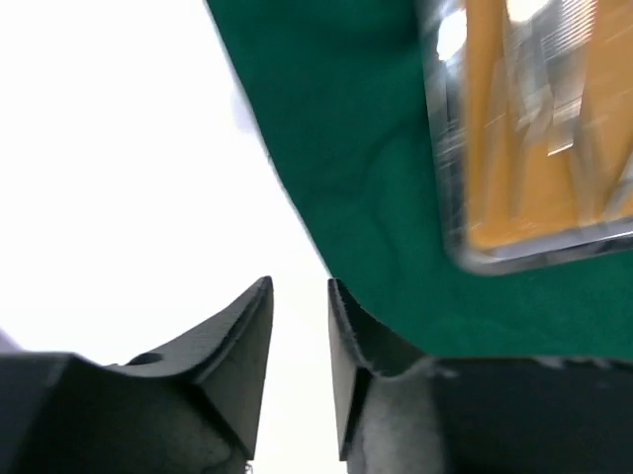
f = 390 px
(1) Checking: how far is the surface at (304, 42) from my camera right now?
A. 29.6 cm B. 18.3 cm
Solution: B. 18.3 cm
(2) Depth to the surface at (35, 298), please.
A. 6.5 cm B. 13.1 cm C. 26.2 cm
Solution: C. 26.2 cm
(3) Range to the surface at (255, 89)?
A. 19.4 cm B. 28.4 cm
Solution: A. 19.4 cm
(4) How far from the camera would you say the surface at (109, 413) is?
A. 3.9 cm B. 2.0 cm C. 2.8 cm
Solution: A. 3.9 cm
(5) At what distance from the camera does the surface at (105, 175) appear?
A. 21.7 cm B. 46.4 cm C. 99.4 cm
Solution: A. 21.7 cm
